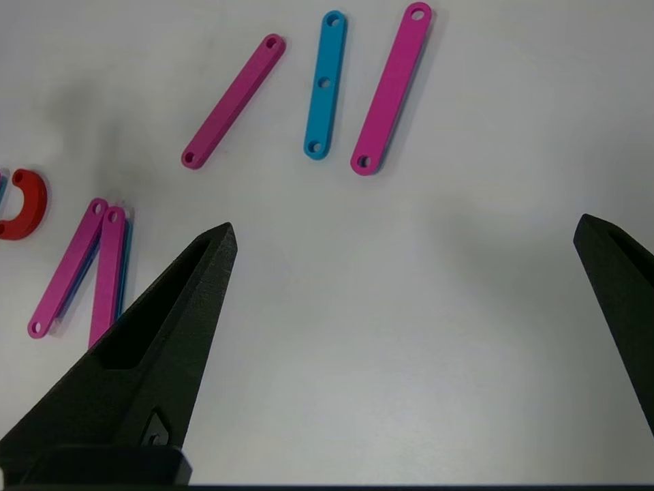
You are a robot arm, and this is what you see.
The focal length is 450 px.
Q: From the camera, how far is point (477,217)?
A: It's roughly 28.3 cm from the lens.
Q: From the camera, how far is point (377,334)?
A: It's roughly 29.4 cm from the lens.
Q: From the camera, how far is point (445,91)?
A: It's roughly 30.6 cm from the lens.
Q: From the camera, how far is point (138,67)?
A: It's roughly 42.1 cm from the lens.
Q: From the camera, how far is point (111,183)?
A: It's roughly 40.8 cm from the lens.
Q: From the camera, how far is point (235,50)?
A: It's roughly 38.3 cm from the lens.
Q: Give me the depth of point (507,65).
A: Estimated at 29.3 cm.
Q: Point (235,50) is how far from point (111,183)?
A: That's roughly 15.9 cm.
